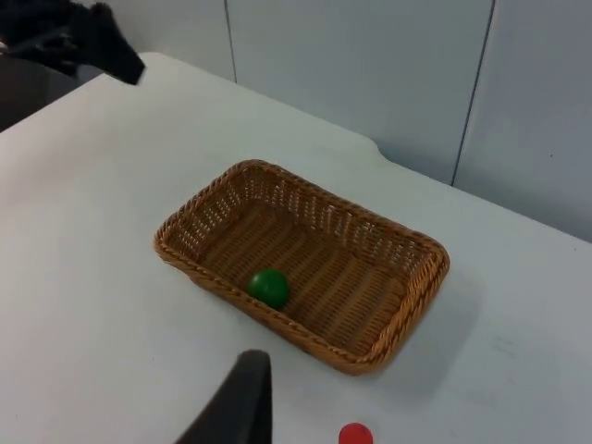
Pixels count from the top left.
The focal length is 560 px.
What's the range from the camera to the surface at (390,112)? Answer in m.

0.805

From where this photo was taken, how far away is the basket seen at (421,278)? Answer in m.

0.620

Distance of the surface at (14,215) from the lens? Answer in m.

0.753

